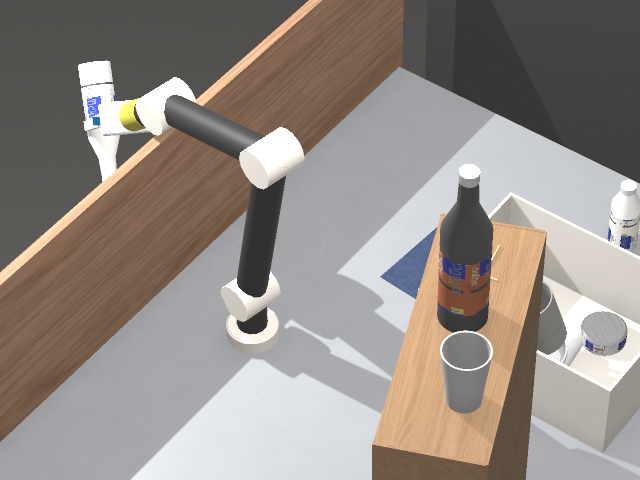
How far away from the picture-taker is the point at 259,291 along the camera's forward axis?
13.362ft

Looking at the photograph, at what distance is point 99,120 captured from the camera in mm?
4128

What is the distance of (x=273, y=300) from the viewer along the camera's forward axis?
412.2 cm

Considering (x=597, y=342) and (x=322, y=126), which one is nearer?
(x=597, y=342)

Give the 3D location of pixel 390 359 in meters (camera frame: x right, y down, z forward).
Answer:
(0.129, 0.219, 4.161)

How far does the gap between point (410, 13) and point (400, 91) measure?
1403 millimetres

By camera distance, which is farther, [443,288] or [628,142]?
[628,142]

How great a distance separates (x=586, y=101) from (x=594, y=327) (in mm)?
634

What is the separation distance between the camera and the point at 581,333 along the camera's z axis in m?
4.16

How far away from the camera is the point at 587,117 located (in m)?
4.64

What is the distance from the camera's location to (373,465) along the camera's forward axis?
3.25 metres

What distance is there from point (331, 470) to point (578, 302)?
602 millimetres

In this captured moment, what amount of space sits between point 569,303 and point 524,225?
0.553 ft

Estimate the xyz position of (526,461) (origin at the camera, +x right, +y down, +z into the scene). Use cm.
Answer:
(35.4, 37.9, 389.5)

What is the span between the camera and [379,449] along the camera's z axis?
3221 millimetres

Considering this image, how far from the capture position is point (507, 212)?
166.41 inches

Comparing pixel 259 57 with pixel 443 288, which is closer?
pixel 443 288

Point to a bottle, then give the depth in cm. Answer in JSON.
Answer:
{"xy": [93, 97], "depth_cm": 420.4}

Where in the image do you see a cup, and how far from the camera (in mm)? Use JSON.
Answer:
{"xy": [465, 369], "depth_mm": 3170}
